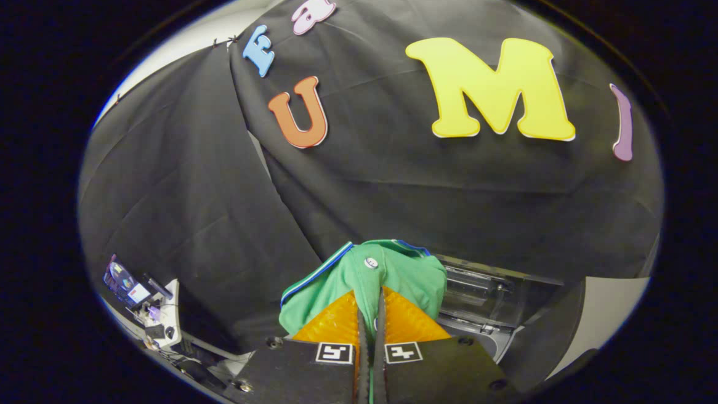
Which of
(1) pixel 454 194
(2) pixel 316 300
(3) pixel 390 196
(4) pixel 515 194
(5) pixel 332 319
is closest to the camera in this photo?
(5) pixel 332 319

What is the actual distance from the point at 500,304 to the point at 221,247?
120.4cm

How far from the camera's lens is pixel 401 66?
37.2 centimetres

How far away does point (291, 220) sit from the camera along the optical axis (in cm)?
102.7

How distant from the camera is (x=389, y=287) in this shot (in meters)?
0.127

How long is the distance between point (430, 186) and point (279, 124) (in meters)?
0.692

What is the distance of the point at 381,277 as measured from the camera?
0.435ft

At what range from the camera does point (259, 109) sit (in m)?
0.769

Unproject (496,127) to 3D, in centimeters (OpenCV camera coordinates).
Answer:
(31.8, -21.0, 35.1)

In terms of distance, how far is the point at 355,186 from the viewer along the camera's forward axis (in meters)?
0.754

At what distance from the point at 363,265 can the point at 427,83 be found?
0.479 m

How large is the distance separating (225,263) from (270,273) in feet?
0.956

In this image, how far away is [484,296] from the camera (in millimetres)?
283

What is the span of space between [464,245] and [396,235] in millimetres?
283

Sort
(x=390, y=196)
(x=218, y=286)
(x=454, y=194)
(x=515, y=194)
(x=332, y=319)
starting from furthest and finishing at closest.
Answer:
(x=218, y=286), (x=390, y=196), (x=454, y=194), (x=515, y=194), (x=332, y=319)

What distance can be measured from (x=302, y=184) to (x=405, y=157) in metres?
0.513

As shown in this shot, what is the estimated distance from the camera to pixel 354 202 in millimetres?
812

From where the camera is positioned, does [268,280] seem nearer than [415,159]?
No

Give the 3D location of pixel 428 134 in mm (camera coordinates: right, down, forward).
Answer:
(181, -208, 476)

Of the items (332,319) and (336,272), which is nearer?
(332,319)

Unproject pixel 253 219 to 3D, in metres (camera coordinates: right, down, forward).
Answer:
(-0.554, 0.097, 0.928)

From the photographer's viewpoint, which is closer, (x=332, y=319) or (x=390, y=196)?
(x=332, y=319)

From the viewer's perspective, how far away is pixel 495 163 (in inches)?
16.35
